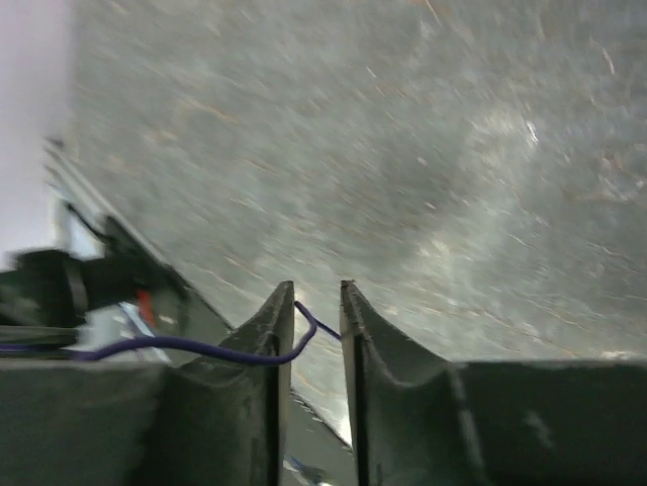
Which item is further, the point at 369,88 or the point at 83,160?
the point at 83,160

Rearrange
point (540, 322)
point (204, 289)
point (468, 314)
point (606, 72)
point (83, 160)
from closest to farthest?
point (606, 72), point (540, 322), point (468, 314), point (204, 289), point (83, 160)

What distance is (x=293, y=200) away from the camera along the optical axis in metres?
0.295

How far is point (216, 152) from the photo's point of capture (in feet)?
1.132

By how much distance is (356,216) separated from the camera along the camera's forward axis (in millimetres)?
261

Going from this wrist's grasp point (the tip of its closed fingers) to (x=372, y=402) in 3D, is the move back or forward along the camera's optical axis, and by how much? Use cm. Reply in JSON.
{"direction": "back", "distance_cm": 7.2}

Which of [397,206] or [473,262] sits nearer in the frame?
[473,262]

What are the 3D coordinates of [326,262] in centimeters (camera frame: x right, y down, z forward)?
(0.3, 1.4, 28.6)

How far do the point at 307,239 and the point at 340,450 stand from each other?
0.554ft

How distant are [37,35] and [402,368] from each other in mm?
686

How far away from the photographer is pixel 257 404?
0.074 meters

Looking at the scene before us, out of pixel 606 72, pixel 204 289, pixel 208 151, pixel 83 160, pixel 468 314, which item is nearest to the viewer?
pixel 606 72

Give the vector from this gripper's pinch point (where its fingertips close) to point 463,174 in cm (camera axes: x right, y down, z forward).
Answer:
(7.8, -5.5, 6.1)

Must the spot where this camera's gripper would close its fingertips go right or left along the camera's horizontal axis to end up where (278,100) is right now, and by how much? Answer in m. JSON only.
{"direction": "left", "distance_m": 0.029}

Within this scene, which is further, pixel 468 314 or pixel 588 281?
pixel 468 314

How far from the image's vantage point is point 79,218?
0.582 metres

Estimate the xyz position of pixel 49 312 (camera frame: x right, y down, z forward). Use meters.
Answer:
(-0.258, 0.065, 0.370)

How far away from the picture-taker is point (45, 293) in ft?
1.209

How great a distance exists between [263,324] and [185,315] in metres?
0.355

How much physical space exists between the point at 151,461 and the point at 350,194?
233 mm

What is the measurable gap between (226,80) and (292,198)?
0.116 meters

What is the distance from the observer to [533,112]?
0.605ft

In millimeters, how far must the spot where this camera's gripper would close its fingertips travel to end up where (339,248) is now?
128

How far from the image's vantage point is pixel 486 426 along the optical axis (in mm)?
34

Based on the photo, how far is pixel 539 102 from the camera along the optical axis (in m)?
0.182

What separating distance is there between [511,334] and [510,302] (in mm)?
18

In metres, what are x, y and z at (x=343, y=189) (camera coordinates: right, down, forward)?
(0.014, -0.036, 0.264)
